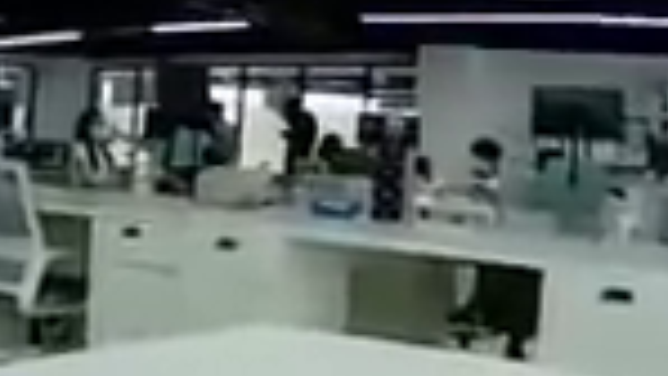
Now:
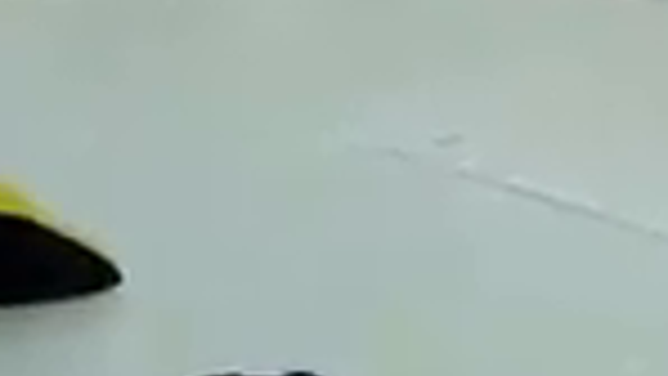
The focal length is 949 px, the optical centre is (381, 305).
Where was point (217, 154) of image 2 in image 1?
out of view
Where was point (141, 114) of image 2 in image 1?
out of view
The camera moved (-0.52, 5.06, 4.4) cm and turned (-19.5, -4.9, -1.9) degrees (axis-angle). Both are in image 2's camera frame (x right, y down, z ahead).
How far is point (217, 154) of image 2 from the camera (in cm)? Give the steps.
In image 1: out of view, so can't triangulate
Depth ≈ 36.5 cm
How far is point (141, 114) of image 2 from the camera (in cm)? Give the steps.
In image 1: out of view, so can't triangulate
Depth ≈ 40.8 cm
